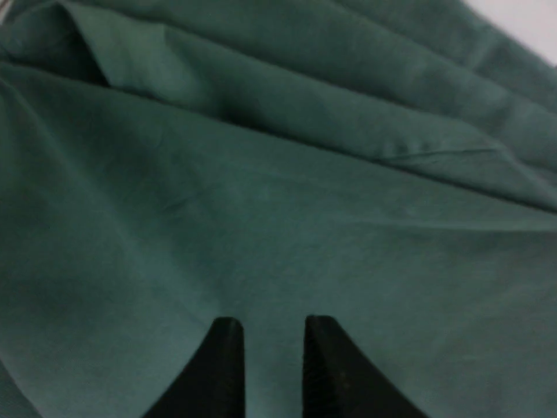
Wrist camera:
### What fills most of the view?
Dark green fabric

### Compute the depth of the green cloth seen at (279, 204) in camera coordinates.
~7.4 in

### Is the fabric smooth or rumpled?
Rumpled, with loose folds

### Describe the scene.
A dark green cloth covers nearly the whole view, with loose folds running across its upper part. Two dark gripper fingertips reach in from the bottom edge, with a gap between them. A pale area shows at the top right corner.

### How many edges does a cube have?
A cube has twelve edges.

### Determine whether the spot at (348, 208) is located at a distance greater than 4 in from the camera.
yes

